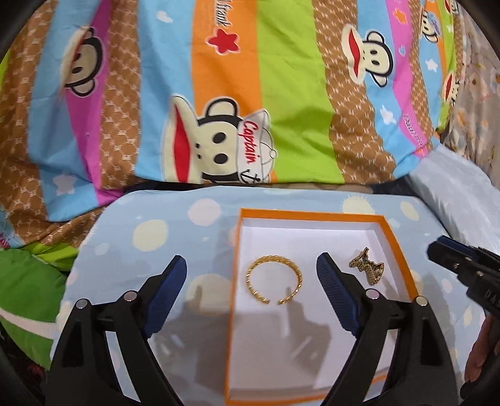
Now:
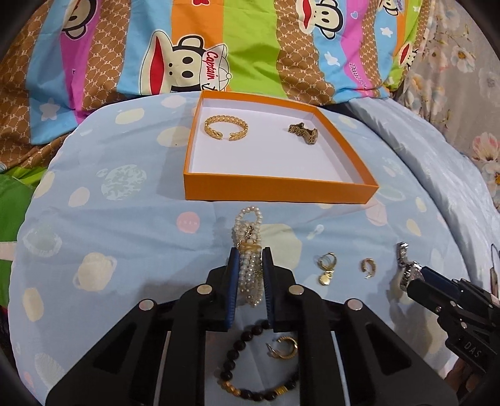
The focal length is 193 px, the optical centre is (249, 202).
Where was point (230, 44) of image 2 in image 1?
[272, 110]
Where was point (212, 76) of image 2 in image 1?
[252, 158]
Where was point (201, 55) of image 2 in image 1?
[236, 126]
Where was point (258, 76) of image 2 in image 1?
[308, 152]
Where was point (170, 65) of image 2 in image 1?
[197, 146]
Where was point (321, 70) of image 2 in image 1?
[378, 133]
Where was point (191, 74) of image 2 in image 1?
[225, 158]
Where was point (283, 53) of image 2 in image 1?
[337, 117]
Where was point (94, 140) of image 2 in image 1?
[110, 274]
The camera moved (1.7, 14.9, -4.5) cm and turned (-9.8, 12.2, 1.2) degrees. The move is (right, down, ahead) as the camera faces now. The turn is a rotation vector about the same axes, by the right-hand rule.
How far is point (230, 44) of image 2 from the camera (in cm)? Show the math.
Match in image 1: (272, 110)
Lens distortion: too large to triangulate
Estimated depth ≈ 34.1 cm
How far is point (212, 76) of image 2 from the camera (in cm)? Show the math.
Match in image 1: (252, 158)
Lens distortion: too large to triangulate
Estimated depth ≈ 36.3 cm
